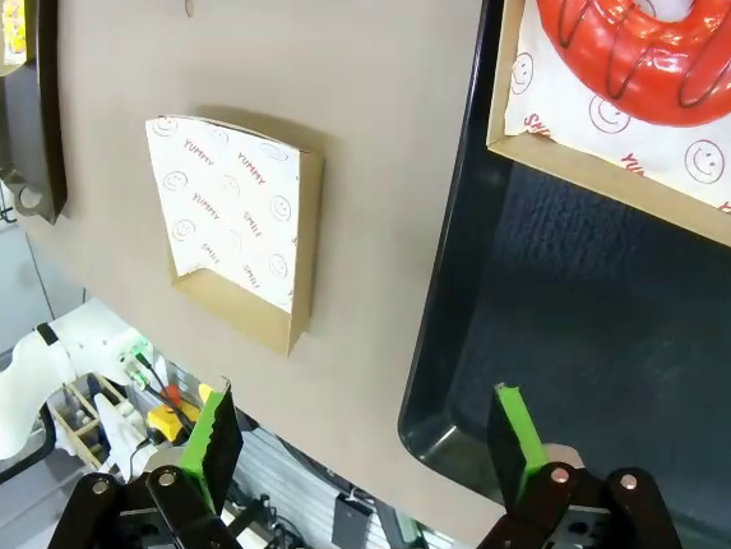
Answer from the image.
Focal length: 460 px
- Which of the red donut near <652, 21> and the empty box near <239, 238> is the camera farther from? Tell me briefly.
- The more distant is the empty box.
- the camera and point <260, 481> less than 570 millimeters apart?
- no
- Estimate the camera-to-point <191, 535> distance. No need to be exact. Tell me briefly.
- 72 millimeters.
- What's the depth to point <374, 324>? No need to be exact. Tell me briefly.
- I'd estimate 290 millimeters.
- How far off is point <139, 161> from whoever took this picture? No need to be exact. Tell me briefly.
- Approximately 370 millimeters.
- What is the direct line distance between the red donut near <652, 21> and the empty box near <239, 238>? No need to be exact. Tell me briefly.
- They're about 291 millimeters apart.
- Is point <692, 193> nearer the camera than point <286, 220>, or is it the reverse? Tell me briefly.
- Point <692, 193> is nearer.
